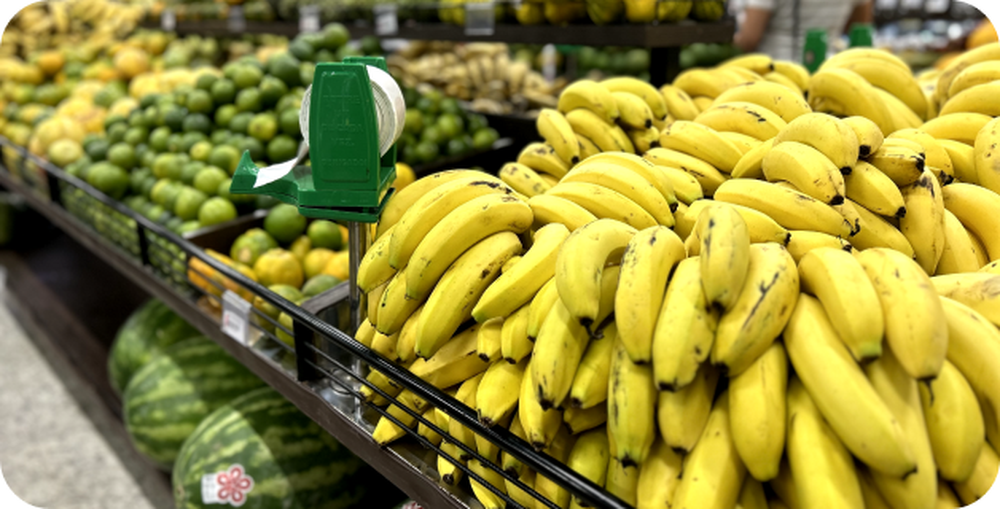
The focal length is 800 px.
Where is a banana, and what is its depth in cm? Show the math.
Position in the image: (844, 392)
Edge pixels: (795, 309), (900, 477)
Span in pixels = √((900 - 795)² + (477 - 309)²) = 198 px
Physical span ≈ 16.4 cm
Distance from the camera = focal length × physical span / span in pixels = 800 × 16.4 / 198 = 66.3 cm
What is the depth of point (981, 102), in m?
1.04
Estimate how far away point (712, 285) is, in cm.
68.2
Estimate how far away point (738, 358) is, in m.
0.68
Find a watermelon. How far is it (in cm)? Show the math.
Position in the image: (180, 395)
Edge pixels: (132, 438), (228, 355)
Span in pixels = √((228 - 132)² + (438 - 355)²) = 127 px
Physical span ≈ 21.7 cm
Distance from the camera = focal length × physical span / span in pixels = 800 × 21.7 / 127 = 136.7 cm
